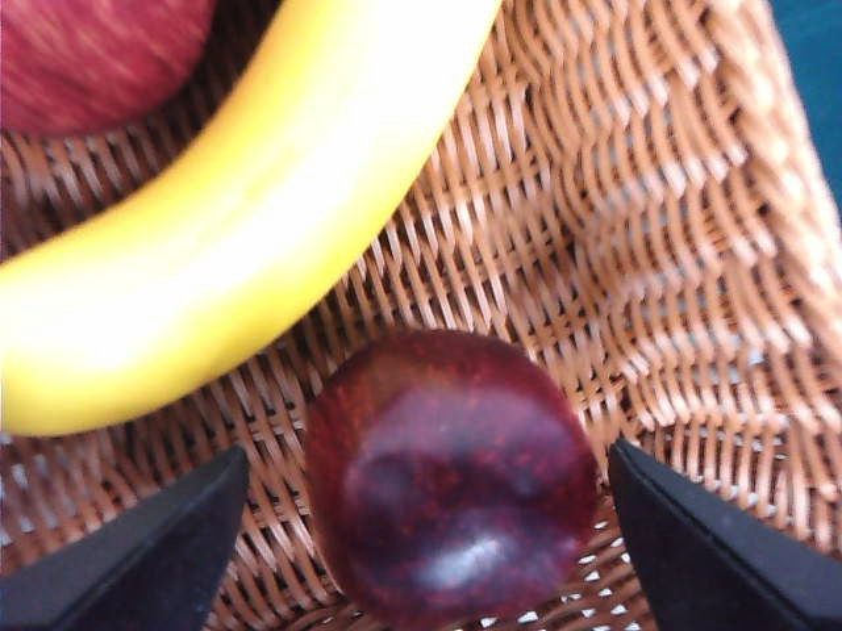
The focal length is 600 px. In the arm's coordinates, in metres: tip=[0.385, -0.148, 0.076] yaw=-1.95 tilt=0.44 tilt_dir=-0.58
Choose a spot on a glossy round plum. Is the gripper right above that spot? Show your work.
Glossy round plum: pixel (450, 477)
Going straight down, the gripper lands at: (435, 459)
Error right in the picture: about 0.001 m
Error up in the picture: about 0.000 m
Picture right, in the arm's axes = (cos(yaw), sin(yaw)) = (cos(-1.95), sin(-1.95)) = (-0.370, -0.929)
Picture up, in the arm's axes = (-sin(yaw), cos(yaw)) = (0.929, -0.370)
Move = error right * picture right + error up * picture up = 0.001 * (-0.370, -0.929) + 0.000 * (0.929, -0.370) = (0.000, -0.001) m
Target = tip + move = (0.385, -0.148) + (0.000, -0.001) = (0.385, -0.149) m
Distance to move = sqrt(0.000^2 + (-0.001)^2) = 0.001 m
Lined up (within 0.02 m)? 0.001 < 0.02, so yes
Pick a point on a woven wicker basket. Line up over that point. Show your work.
Woven wicker basket: pixel (684, 263)
Going straight down, the gripper lands at: (435, 459)
Error right in the picture: about 0.060 m
Error up in the picture: about 0.043 m
Picture right, in the arm's axes = (cos(yaw), sin(yaw)) = (cos(-1.95), sin(-1.95)) = (-0.370, -0.929)
Picture up, in the arm's axes = (-sin(yaw), cos(yaw)) = (0.929, -0.370)
Move = error right * picture right + error up * picture up = 0.060 * (-0.370, -0.929) + 0.043 * (0.929, -0.370) = (0.018, -0.072) m
Target = tip + move = (0.385, -0.148) + (0.018, -0.072) = (0.403, -0.220) m
Distance to move = sqrt(0.018^2 + (-0.072)^2) = 0.074 m
Lined up already (within 0.02 m)? 0.074 >= 0.02, so no
